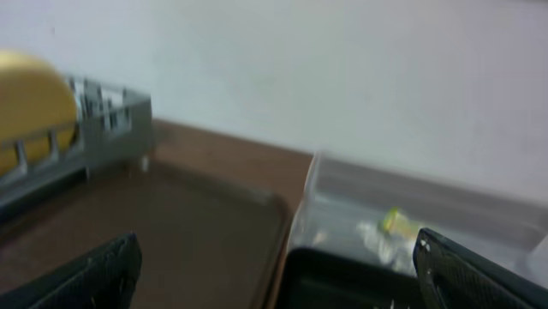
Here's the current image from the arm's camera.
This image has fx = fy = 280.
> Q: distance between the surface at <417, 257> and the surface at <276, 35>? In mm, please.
Approximately 538 millimeters
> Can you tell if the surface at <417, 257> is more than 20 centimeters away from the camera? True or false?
False
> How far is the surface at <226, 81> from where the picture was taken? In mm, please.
Approximately 616 millimeters
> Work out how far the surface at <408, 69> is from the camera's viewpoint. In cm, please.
Approximately 52.7 centimeters
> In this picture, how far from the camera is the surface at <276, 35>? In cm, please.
Approximately 55.6 centimeters
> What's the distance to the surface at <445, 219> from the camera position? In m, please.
Approximately 0.394 meters
